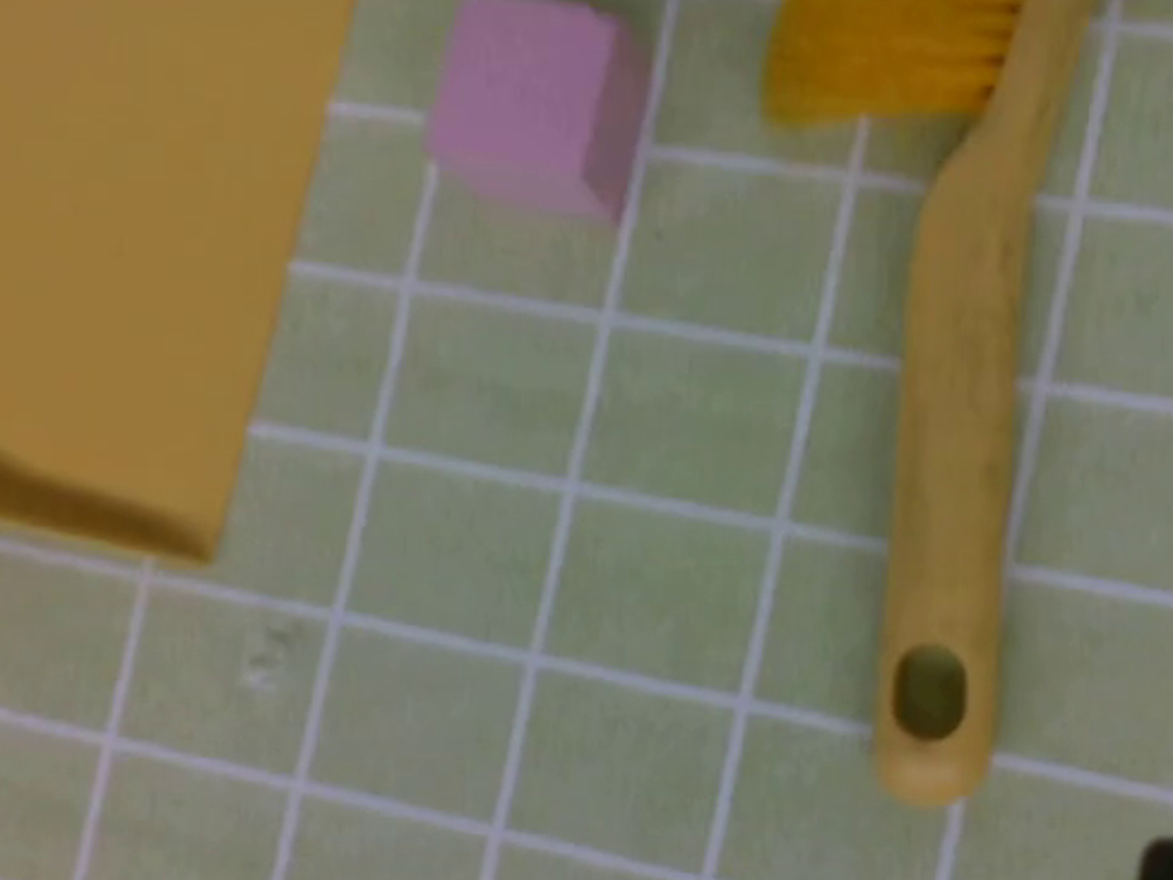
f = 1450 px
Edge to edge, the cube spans 4 cm.
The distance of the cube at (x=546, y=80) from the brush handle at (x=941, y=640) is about 14 cm.
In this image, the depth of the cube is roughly 29 cm.
